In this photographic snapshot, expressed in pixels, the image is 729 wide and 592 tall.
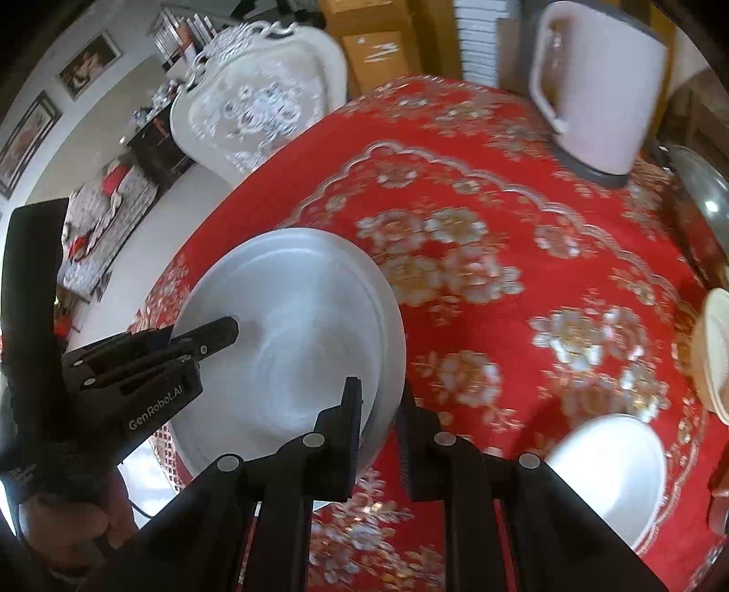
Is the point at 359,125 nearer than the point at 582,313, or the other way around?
the point at 582,313

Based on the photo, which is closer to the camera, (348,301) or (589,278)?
(348,301)

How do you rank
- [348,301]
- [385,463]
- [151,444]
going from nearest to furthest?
[348,301]
[385,463]
[151,444]

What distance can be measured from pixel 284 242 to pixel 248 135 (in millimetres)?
702

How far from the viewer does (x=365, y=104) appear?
0.434m

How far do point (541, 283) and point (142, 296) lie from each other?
2.391 meters

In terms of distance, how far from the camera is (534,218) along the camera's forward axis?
0.251m

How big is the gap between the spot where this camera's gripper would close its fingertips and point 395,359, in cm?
2.7

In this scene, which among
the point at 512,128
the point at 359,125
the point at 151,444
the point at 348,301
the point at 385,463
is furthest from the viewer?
the point at 359,125

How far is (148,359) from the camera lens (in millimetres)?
98

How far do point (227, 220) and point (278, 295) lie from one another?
11.25 inches

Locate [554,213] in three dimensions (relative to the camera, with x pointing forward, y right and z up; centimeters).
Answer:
(24.8, 20.1, 11.1)

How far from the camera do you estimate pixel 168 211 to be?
2.046 meters

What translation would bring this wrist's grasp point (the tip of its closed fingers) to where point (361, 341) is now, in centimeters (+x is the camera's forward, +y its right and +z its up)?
(3.3, -0.7, 2.0)

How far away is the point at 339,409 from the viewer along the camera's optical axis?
0.310 feet

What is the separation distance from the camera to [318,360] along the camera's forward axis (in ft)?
0.582

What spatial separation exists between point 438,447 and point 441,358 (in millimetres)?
154

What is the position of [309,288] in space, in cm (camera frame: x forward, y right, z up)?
(17.0, -3.8, 1.5)

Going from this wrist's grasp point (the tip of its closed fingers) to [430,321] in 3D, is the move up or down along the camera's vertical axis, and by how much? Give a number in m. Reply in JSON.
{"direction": "up", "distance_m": 0.030}

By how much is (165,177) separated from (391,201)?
333.3cm

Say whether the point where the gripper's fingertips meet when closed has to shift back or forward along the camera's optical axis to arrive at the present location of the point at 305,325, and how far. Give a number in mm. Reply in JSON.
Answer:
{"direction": "forward", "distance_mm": 52}

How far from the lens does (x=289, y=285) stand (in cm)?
17.2

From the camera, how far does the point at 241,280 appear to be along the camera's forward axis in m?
0.168

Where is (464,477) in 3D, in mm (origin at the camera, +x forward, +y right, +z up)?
(60, 24, -41)

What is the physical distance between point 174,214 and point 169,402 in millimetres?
2721

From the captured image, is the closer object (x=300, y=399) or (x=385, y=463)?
(x=300, y=399)

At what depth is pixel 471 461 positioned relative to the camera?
65 millimetres
